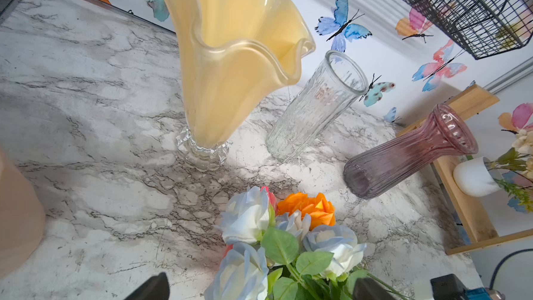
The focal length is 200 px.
For the fingertips to be even with the pale-blue-white rose at (236,292), the arm must advance 2.0 inches.
Getting the TCP in line with the pale-blue-white rose at (236,292) takes 0.8 inches to the left and 3.1 inches down.
For the fingertips to be even with the purple vase at (377,168), the arm must advance 12.1 inches.
For the fingertips to be even with the orange rose at (316,207), the arm must advance 7.1 inches.
